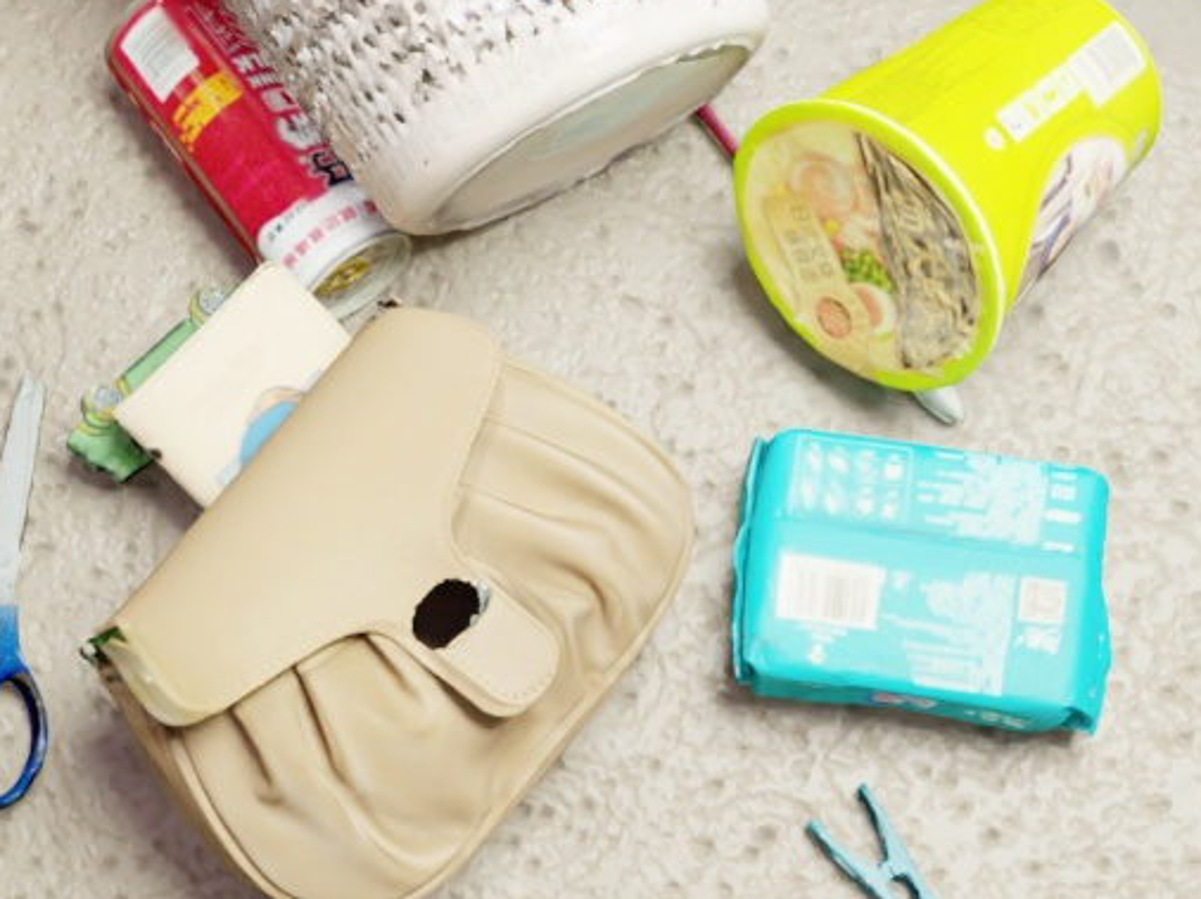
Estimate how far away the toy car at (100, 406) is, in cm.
80.5
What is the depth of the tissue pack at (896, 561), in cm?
75.6
